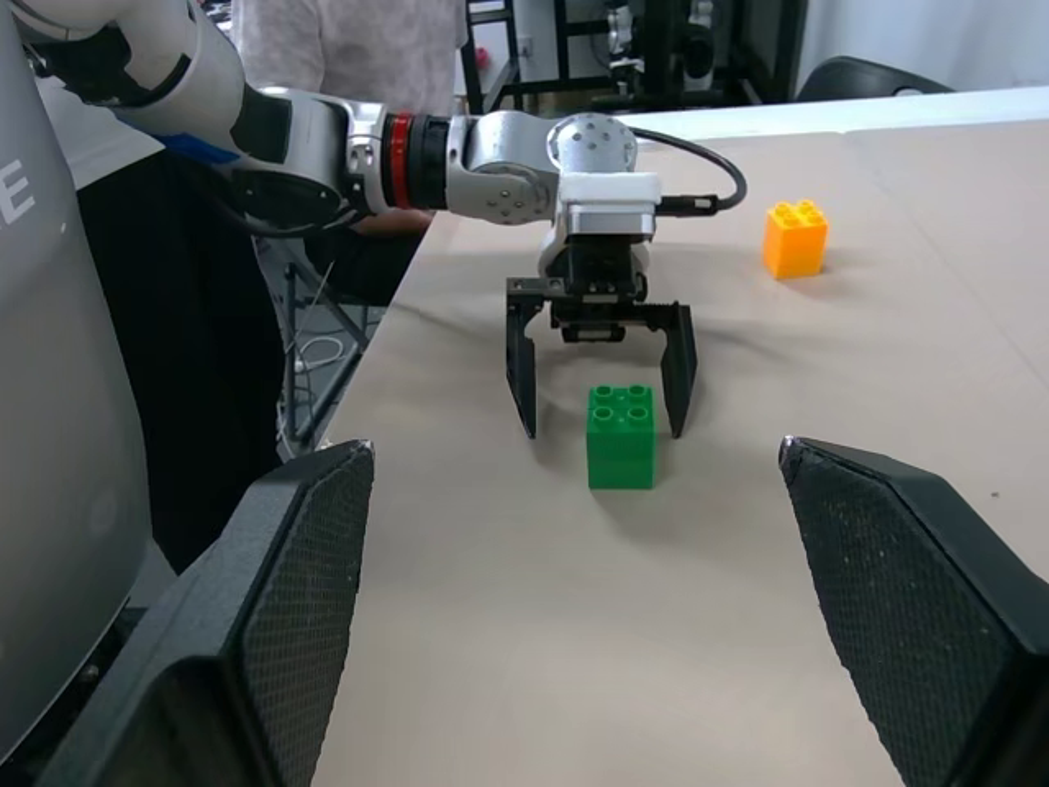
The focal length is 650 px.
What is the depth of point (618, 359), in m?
0.38
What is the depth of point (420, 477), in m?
0.32
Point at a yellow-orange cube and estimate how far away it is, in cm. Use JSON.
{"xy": [795, 228], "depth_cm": 40.9}
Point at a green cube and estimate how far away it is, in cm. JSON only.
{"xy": [620, 413], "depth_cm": 28.8}
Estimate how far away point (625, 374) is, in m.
0.37
